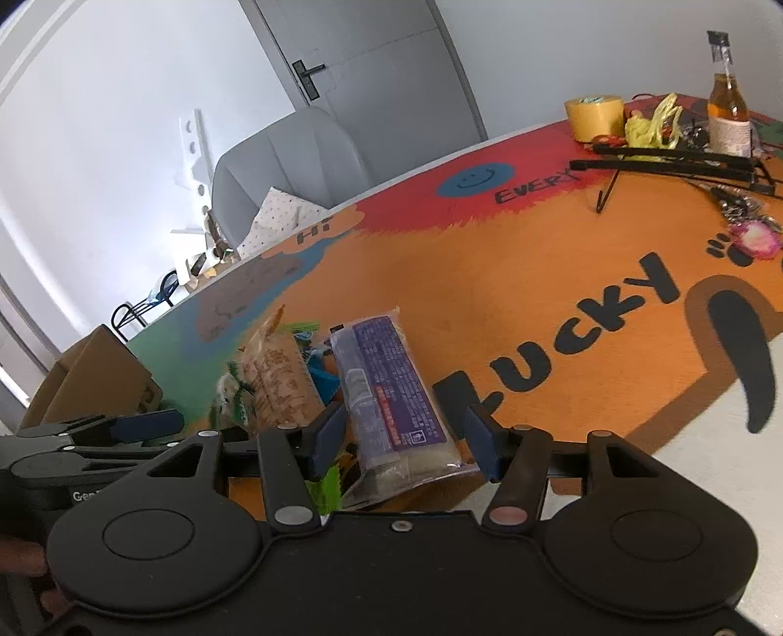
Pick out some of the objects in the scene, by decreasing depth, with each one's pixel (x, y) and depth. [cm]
- black metal stand: [135, 312]; 196.8 cm
- gray door: [387, 71]; 153.5 cm
- white dotted pillow: [281, 215]; 98.3 cm
- gray chair: [305, 154]; 97.3 cm
- yellow tape roll: [589, 117]; 34.6 cm
- yellow plastic wrapper: [641, 131]; 28.4 cm
- brown snack package: [286, 393]; 18.0 cm
- purple snack package: [404, 443]; 15.0 cm

